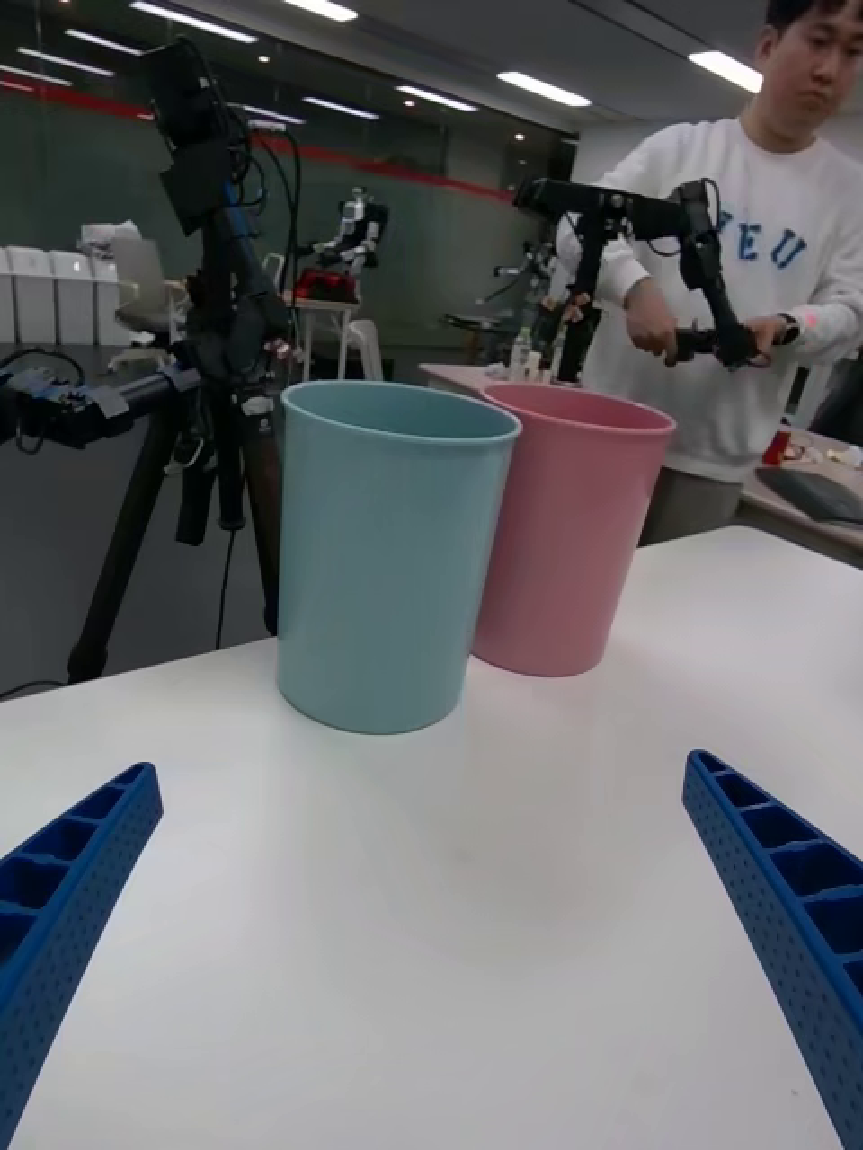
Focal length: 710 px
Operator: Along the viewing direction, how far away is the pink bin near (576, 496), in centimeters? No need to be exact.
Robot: Roughly 51 centimeters from the viewpoint.
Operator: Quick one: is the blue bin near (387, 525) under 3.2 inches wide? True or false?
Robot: False
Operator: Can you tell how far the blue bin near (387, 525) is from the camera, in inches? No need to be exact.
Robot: It's about 16 inches away.
